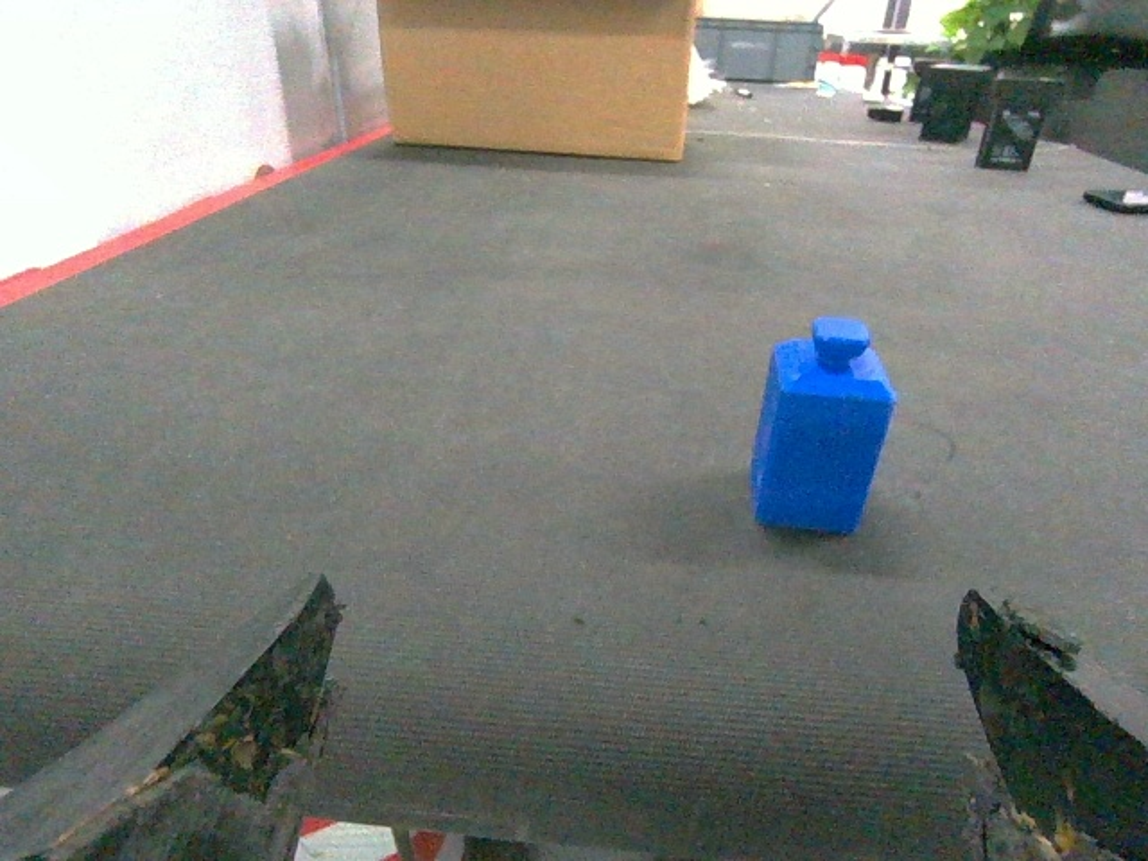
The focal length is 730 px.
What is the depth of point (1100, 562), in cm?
31.4
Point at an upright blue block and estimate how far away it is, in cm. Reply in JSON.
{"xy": [822, 431], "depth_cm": 29.8}
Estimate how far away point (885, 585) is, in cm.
29.7
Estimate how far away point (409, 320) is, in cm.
52.6
